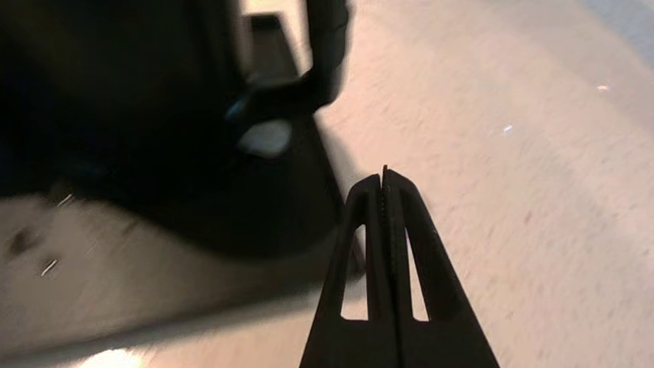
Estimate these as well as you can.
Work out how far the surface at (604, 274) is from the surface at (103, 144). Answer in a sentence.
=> It comes to 31.1cm.
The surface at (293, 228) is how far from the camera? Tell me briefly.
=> Roughly 25.1cm.
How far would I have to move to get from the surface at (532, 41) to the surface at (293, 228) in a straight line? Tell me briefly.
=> Straight line: 32.4cm.
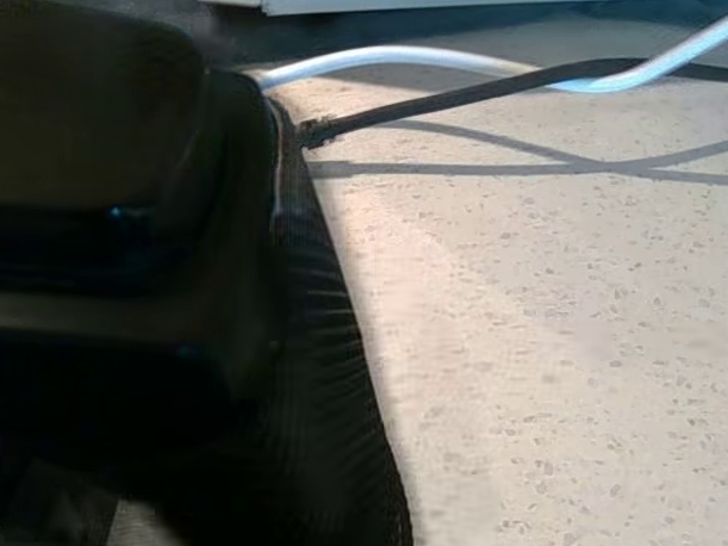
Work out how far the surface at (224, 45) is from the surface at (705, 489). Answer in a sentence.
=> It comes to 28.3cm.
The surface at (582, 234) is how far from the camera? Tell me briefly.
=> Roughly 31.2cm.
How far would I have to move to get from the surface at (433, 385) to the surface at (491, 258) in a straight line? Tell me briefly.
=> Straight line: 6.5cm.
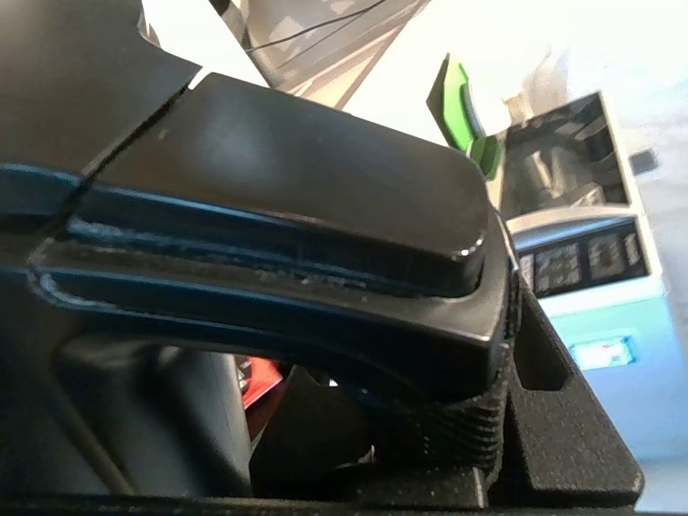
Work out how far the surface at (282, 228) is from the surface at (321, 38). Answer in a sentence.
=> It comes to 143.7cm.
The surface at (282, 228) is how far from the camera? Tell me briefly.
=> Roughly 5.4cm.
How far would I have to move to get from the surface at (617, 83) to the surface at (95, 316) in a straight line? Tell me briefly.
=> Straight line: 155.6cm.
